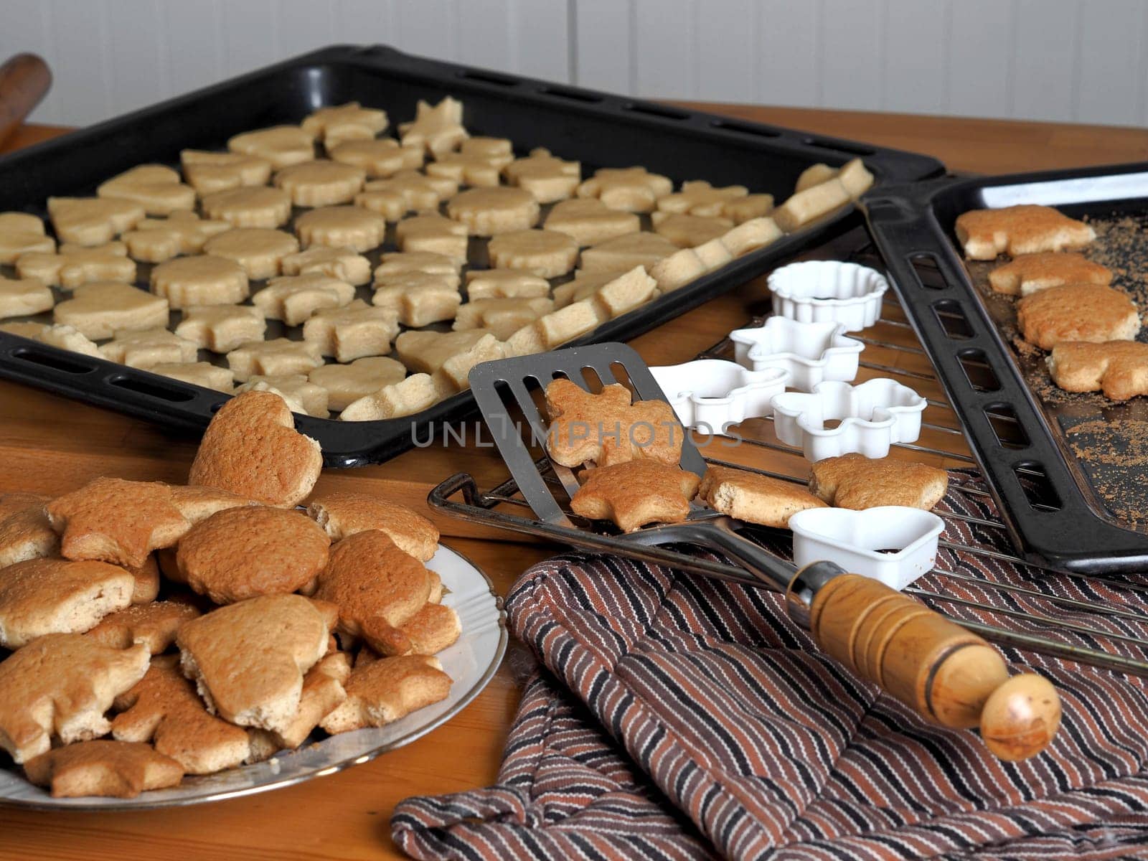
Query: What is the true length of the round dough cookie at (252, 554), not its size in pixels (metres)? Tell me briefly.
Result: About 0.056 m.
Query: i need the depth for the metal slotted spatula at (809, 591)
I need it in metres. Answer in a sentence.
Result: It's 0.698 m away.
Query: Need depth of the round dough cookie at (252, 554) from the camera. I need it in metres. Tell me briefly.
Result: Somewhere near 0.731 m.
